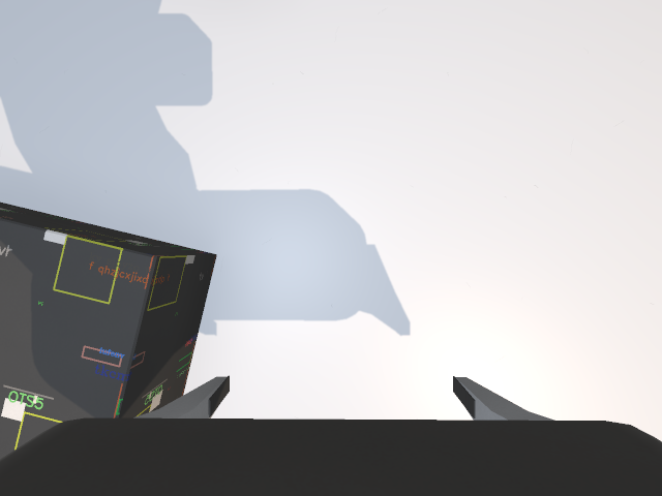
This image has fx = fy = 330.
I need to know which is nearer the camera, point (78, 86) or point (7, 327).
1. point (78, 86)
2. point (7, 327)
2. point (7, 327)
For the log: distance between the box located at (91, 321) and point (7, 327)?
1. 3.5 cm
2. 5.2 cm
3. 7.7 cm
1. 3.5 cm
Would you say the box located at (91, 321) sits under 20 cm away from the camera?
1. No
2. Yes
2. Yes
